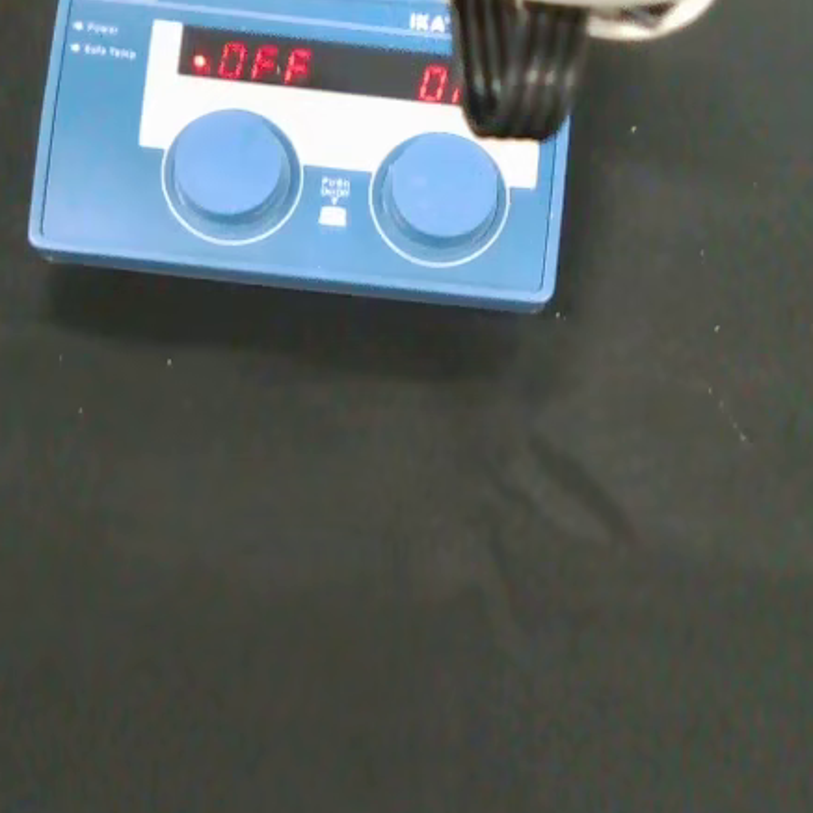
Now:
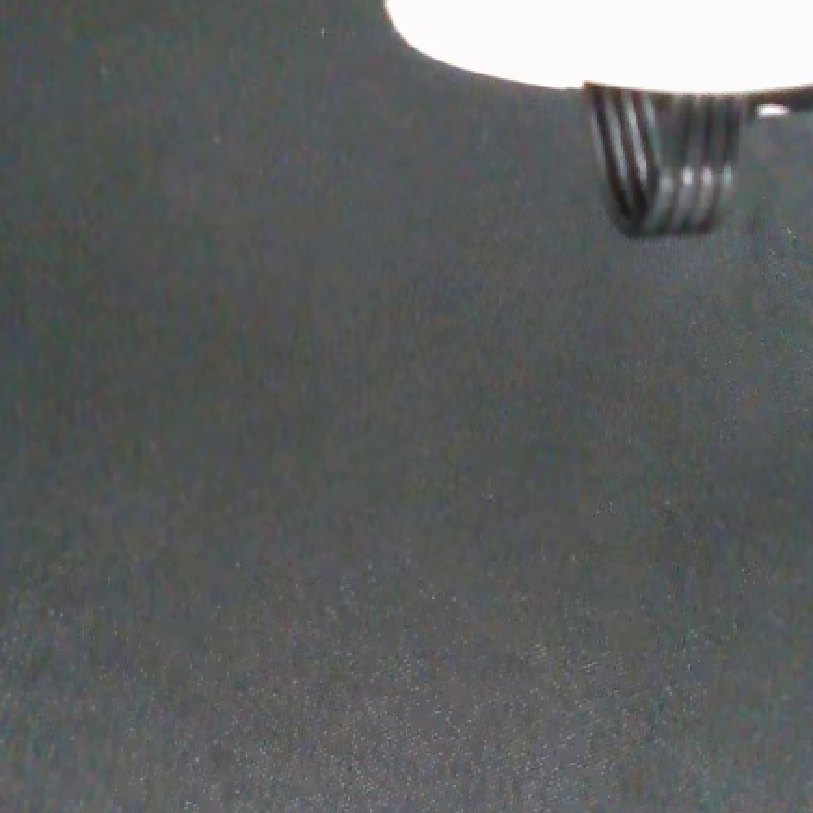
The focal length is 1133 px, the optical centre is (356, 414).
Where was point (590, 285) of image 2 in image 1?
[397, 588]
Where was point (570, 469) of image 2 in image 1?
[394, 709]
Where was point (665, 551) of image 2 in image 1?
[463, 761]
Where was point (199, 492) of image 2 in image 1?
[144, 742]
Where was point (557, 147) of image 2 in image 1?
[368, 506]
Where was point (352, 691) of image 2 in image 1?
out of view
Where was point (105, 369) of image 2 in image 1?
[80, 664]
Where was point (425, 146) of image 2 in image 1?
[285, 510]
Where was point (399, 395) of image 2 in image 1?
[277, 667]
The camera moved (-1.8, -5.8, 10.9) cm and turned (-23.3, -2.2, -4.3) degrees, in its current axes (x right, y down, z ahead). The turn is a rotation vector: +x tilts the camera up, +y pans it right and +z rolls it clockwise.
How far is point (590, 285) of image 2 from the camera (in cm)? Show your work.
In image 1: (397, 588)
Lens distortion: small
With the camera's turn undone = (397, 588) rotated by (23.3, 2.2, 4.3) degrees = (447, 124)
Disparity in y = 124 − 285 = -161 px
Pixels from centre = 124 − 414 = -290 px
Depth = (focal length × move down − pixels from centre × move ahead) / disparity = (1133 × (-5.8) − (-290) × 10.9) / (-161) = (-6571.4 − (-3161)) / (-161) = -3410.4 / (-161) = 21.2 cm
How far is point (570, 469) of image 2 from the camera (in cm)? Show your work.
In image 1: (394, 709)
Lens distortion: small
With the camera's turn undone = (394, 709) rotated by (23.3, 2.2, 4.3) degrees = (432, 245)
Disparity in y = 245 − 469 = -224 px
Pixels from centre = 245 − 414 = -169 px
Depth = (focal length × move down − pixels from centre × move ahead) / disparity = (1133 × (-5.8) − (-169) × 10.9) / (-224) = (-6571.4 − (-1842.1)) / (-224) = -4729.3 / (-224) = 21.1 cm
